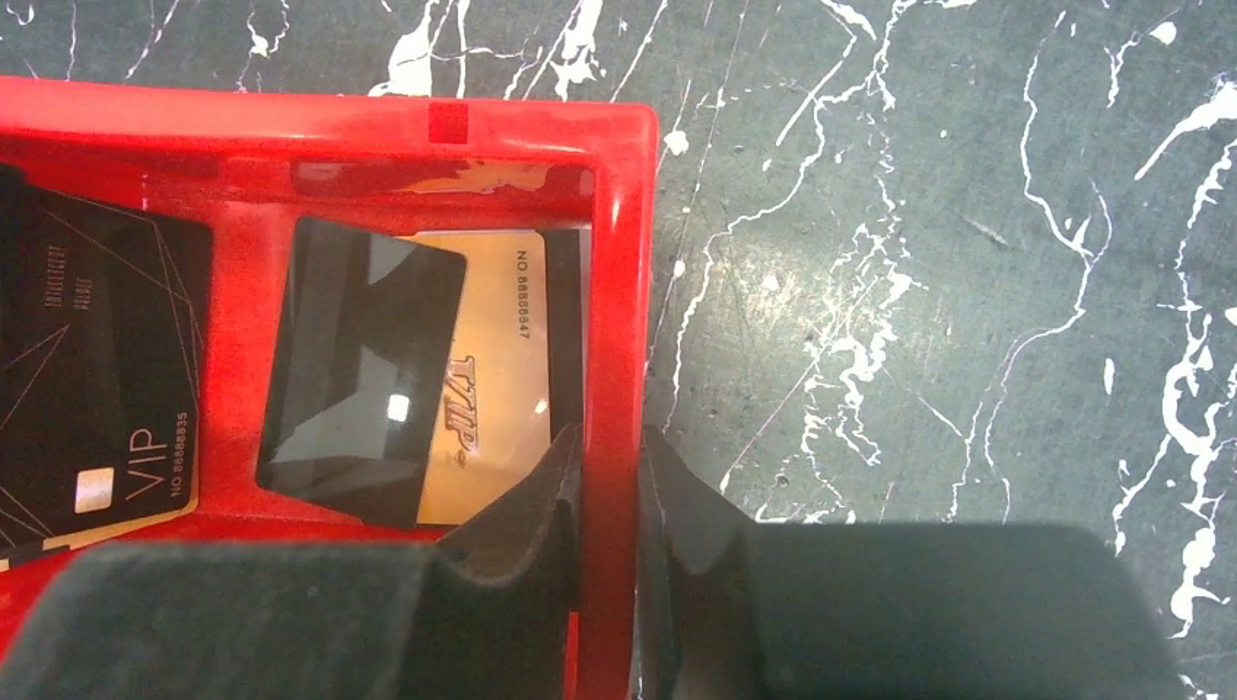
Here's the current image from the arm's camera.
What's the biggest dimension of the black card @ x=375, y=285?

Best guess, 8 cm.

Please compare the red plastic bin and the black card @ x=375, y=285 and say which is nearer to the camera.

That's the red plastic bin.

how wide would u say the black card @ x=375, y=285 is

About 5 cm across.

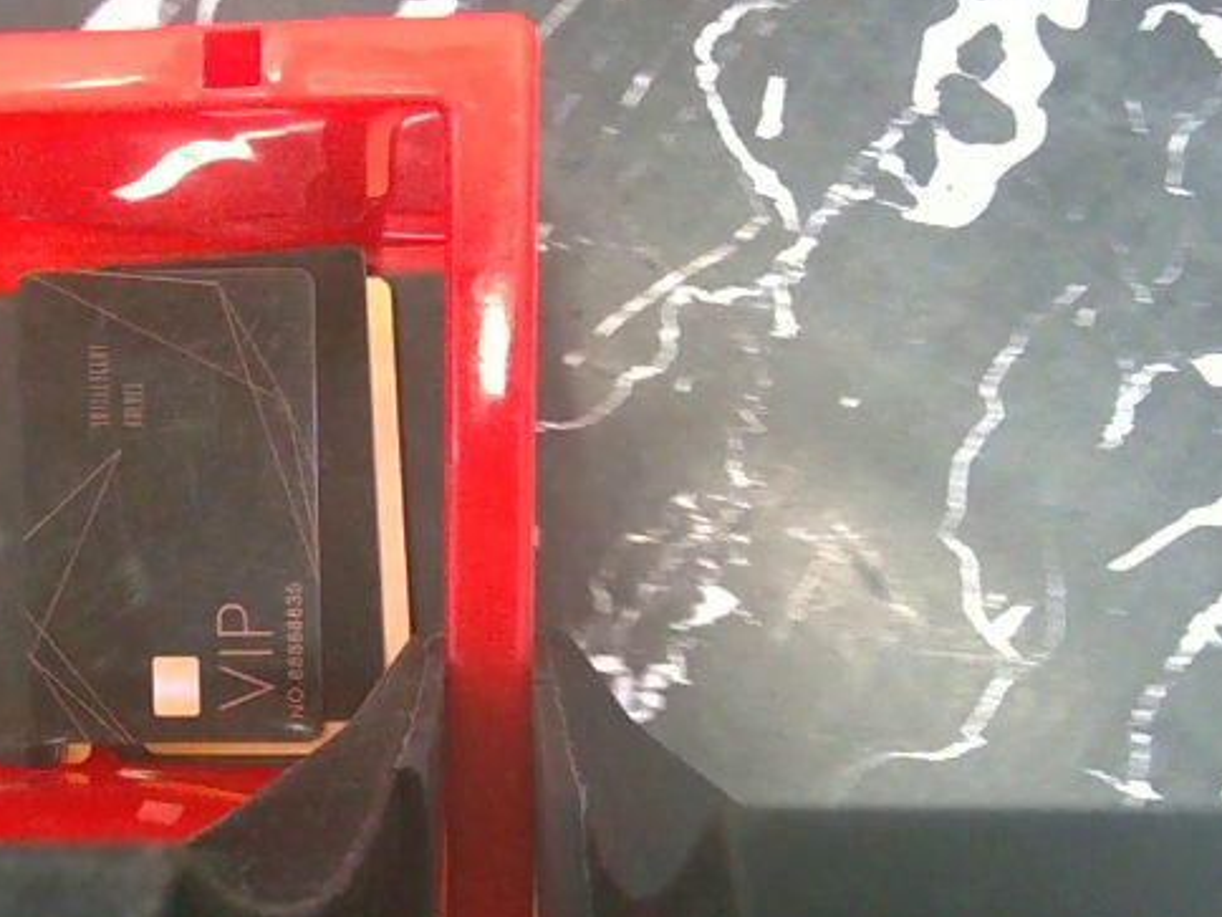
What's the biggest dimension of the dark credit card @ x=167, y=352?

Best guess, 8 cm.

